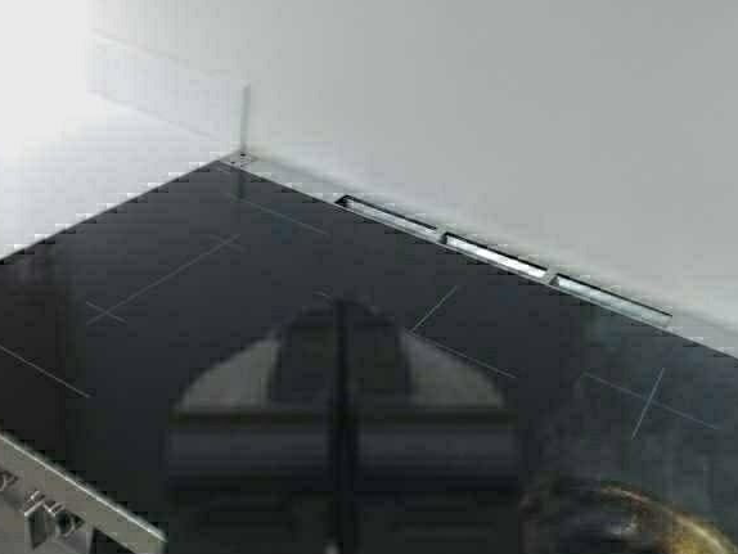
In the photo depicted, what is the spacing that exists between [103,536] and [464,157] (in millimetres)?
597

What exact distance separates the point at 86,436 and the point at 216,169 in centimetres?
51.9

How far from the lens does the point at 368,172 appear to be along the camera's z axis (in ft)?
3.592

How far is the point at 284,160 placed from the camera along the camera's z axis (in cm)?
114.9

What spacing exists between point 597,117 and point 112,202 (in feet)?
1.841

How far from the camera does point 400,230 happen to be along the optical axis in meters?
1.041

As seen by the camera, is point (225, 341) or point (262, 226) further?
point (262, 226)

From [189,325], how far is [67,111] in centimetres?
55.6

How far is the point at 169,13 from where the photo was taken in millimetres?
1146

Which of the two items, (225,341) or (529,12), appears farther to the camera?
(529,12)

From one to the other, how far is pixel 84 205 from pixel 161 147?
19.4cm

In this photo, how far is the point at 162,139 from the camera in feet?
3.865

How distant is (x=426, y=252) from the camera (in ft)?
3.291

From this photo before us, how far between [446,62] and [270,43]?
24.3 centimetres

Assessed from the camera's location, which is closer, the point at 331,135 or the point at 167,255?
the point at 167,255

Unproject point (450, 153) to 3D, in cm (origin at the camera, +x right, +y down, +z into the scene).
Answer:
(9.8, -14.8, 102.8)

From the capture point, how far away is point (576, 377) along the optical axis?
2.729 feet

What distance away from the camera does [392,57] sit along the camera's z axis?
1.015 meters

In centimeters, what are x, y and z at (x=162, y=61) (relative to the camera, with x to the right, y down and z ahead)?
(-28.4, -29.8, 117.9)

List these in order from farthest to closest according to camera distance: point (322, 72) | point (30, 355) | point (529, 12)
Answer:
point (322, 72), point (529, 12), point (30, 355)

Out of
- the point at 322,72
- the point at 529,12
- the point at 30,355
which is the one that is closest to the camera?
the point at 30,355

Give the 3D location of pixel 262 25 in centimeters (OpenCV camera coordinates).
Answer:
(-13.4, -31.9, 108.3)

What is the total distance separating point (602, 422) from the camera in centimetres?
77.9
